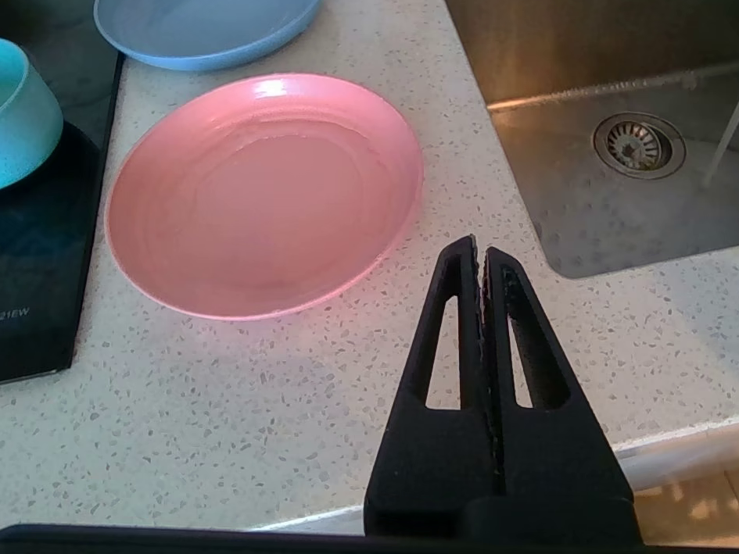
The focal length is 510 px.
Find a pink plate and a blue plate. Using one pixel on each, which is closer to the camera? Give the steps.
Pink plate: pixel (262, 203), depth ~ 36.3 cm
Blue plate: pixel (189, 31), depth ~ 46.6 cm
Depths: 36.3 < 46.6
Answer: pink plate
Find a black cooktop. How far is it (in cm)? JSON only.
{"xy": [8, 238], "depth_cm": 34.3}
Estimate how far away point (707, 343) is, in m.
0.286
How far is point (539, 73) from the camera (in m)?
0.683
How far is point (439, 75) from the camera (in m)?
0.422
